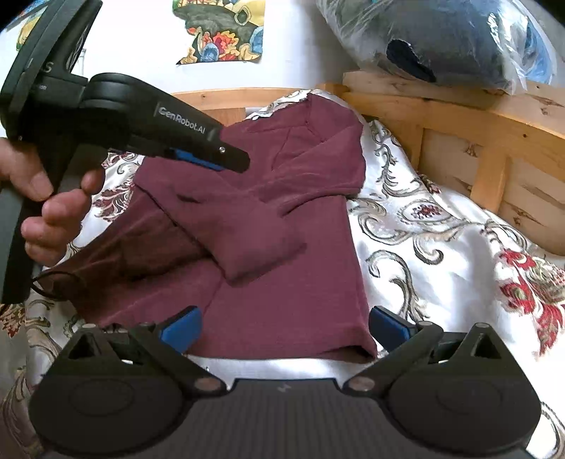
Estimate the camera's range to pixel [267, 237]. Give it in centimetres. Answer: 28.2 centimetres
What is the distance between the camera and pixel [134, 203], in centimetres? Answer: 35.8 centimetres
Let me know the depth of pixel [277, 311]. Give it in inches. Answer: 8.2 inches
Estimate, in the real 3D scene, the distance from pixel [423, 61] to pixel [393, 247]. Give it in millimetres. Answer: 278 millimetres
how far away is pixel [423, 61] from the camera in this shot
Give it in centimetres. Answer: 26.2 centimetres
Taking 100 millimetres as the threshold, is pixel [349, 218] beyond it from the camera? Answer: Yes
